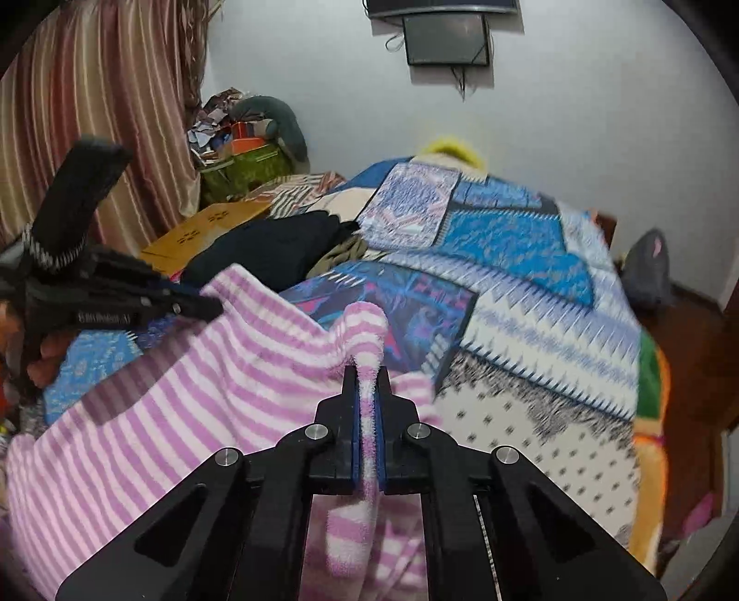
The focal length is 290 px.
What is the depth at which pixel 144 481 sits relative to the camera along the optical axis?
11.9 centimetres

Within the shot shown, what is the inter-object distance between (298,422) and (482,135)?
4.854 feet

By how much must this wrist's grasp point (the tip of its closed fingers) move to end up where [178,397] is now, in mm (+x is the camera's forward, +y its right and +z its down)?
(39, -133, 29)

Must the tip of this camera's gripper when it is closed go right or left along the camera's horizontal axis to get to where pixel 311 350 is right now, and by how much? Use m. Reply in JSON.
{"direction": "left", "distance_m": 0.032}

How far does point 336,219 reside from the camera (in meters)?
0.481

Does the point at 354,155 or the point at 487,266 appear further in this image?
the point at 354,155

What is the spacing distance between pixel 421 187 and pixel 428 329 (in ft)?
1.443

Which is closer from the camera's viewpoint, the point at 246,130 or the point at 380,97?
the point at 380,97

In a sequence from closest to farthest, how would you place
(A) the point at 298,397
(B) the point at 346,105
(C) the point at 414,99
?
(A) the point at 298,397
(C) the point at 414,99
(B) the point at 346,105

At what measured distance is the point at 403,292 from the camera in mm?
305

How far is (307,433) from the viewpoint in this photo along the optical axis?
74mm

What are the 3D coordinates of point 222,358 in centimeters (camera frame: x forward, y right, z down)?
(19.1, -10.2, 3.8)

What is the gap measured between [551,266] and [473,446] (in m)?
0.265

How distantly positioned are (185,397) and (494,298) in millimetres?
310

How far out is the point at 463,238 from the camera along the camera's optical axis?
46.4cm

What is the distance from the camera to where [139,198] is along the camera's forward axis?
47.79 inches

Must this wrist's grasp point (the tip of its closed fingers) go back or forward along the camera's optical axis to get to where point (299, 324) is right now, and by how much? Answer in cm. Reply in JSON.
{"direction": "forward", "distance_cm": 6.3}

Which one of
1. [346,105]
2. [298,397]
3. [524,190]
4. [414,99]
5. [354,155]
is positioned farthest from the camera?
[354,155]

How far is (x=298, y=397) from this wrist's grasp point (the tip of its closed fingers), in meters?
0.053

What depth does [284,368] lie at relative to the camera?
176 mm

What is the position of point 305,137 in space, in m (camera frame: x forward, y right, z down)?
(1.540, -0.348, -1.063)

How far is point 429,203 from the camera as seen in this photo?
563 mm

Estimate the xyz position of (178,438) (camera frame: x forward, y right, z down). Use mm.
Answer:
(147, -121, 87)

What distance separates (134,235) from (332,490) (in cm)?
179.7

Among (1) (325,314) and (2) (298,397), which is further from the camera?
(1) (325,314)

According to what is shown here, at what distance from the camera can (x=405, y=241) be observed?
517 mm

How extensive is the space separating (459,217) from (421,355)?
1.206ft
